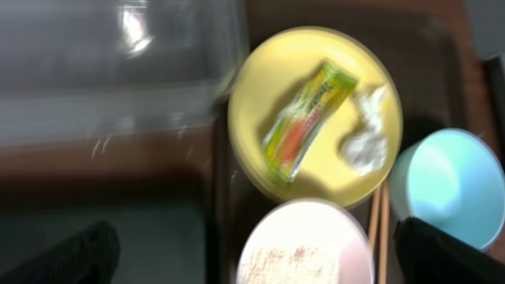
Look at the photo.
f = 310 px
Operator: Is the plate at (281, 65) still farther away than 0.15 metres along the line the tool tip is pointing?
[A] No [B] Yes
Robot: [B]
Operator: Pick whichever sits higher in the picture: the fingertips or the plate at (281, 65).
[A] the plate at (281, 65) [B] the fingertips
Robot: [A]
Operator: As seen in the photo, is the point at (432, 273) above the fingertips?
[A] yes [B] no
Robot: [B]
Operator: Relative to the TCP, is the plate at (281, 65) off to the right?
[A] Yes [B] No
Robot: [A]
